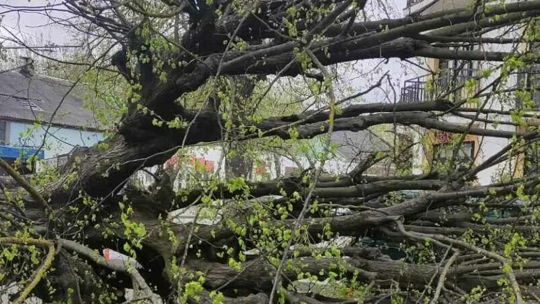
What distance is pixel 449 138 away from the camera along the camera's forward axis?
267 inches

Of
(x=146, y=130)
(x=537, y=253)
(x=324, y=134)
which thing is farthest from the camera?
(x=146, y=130)

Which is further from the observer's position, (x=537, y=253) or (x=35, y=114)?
(x=35, y=114)

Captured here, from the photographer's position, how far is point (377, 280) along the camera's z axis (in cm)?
550

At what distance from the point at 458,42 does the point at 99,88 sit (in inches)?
152

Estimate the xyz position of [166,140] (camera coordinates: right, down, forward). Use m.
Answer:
(-1.10, -0.12, 6.98)

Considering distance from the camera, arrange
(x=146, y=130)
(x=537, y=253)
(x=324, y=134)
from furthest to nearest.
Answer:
1. (x=146, y=130)
2. (x=324, y=134)
3. (x=537, y=253)

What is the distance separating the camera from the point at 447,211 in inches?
252

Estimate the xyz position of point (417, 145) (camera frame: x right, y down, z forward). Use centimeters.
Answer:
(172, -7, 781)

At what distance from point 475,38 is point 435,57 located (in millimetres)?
442

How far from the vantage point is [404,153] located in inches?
292

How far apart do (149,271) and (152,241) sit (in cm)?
74

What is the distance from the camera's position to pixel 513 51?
5.44 m

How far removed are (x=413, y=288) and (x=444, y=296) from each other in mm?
817

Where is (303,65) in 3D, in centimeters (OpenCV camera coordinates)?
(24, -64, 497)

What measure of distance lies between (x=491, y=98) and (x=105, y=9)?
3.65 metres

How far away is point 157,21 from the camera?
6.57 meters

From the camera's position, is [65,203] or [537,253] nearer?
[537,253]

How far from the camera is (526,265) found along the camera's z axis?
479 centimetres

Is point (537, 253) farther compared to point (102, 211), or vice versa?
point (102, 211)

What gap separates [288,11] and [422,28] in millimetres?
1210

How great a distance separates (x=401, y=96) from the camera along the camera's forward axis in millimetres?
7077

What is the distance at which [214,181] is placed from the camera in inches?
163
